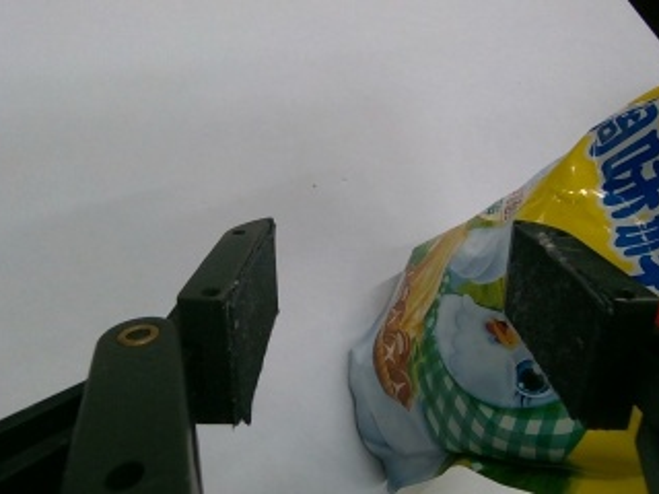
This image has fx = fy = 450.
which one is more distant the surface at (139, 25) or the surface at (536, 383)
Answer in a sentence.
Of the surface at (139, 25) and the surface at (536, 383), the more remote from the camera is the surface at (139, 25).

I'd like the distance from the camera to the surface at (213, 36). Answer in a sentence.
The surface at (213, 36) lies at roughly 238 mm from the camera.

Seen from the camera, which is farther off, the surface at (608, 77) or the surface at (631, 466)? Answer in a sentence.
Given the surface at (608, 77) and the surface at (631, 466), the farther one from the lens is the surface at (608, 77).

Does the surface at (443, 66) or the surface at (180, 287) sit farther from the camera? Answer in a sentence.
Between the surface at (180, 287) and the surface at (443, 66), the one that lies farther from the camera is the surface at (443, 66).

